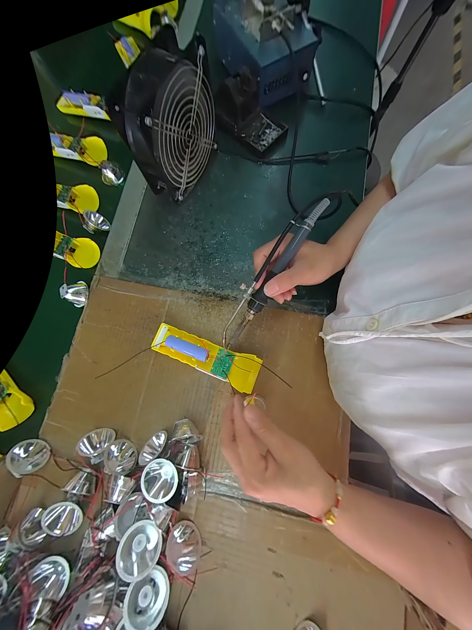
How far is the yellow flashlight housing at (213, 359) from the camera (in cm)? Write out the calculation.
Edges: (156, 331), (257, 378)
Actual size parallel to the image plane ≈ 16.0 cm
Size in the image = √((257 - 156)² + (378 - 331)²) = 111 px
Focal length ≈ 210 px
Depth = focal length × actual size / size in the image = 210 × 16.0 / 111 = 30.3 cm
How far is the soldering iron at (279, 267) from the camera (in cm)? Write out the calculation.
Edges: (327, 197), (225, 347)
Actual size parallel to the image plane ≈ 21.6 cm
Size in the image = √((327 - 225)² + (347 - 197)²) = 181 px
Depth = focal length × actual size / size in the image = 210 × 21.6 / 181 = 25.1 cm
